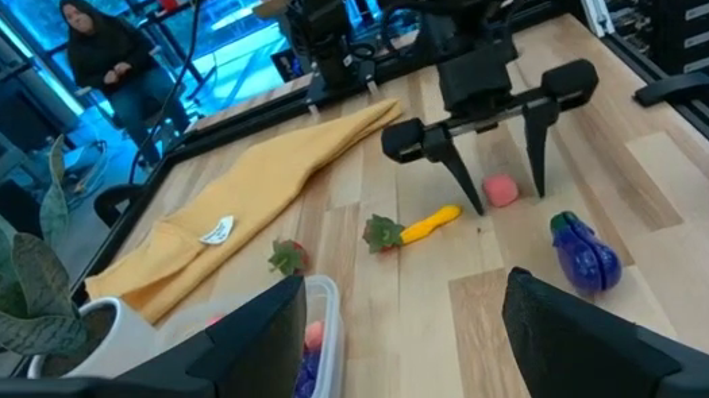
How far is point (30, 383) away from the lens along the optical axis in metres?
0.035

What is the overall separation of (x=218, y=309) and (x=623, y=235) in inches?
13.08

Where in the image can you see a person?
(104, 53)

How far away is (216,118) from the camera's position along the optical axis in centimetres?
92.6

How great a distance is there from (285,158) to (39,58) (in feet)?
15.110

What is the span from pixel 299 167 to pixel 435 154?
0.776 ft

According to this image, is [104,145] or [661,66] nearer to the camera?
[661,66]

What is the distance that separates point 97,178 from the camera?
3625 mm

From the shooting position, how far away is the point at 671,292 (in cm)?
27.8

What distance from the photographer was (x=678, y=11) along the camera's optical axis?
0.616 metres

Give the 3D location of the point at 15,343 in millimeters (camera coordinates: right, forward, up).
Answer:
(-264, 337, -113)

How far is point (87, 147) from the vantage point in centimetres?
382.2

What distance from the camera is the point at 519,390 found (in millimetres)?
271

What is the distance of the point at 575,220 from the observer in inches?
12.55

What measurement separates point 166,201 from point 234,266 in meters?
0.289

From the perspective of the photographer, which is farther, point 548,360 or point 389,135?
point 389,135

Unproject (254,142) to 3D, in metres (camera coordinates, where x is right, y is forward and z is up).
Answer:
(-0.172, 0.763, 0.097)

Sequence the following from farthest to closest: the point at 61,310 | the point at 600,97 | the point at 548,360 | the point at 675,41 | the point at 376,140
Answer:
the point at 675,41 → the point at 376,140 → the point at 600,97 → the point at 61,310 → the point at 548,360
